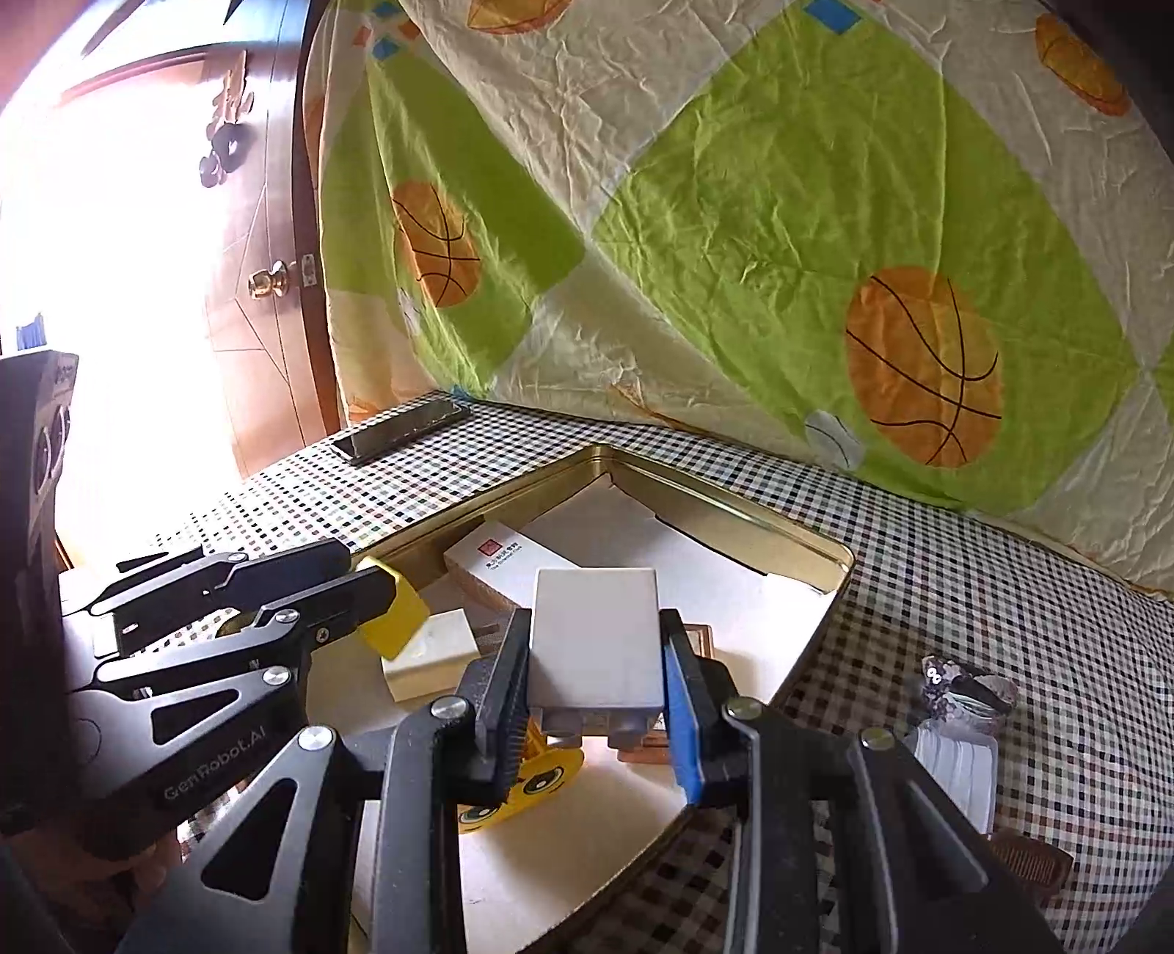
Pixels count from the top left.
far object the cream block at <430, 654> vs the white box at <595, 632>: the cream block
